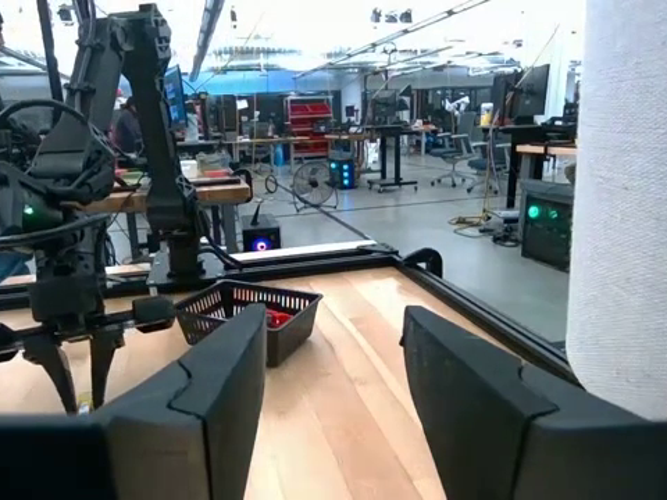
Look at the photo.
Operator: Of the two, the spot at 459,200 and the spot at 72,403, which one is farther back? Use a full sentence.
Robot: Between the spot at 459,200 and the spot at 72,403, the object deeper in the scene is the spot at 459,200.
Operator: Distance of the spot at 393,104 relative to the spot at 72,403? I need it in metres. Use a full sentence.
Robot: Between the spot at 72,403 and the spot at 393,104, the distance is 5.05m.
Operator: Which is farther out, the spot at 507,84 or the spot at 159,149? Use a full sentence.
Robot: Depth comparison of the spot at 507,84 and the spot at 159,149: the farther is the spot at 507,84.
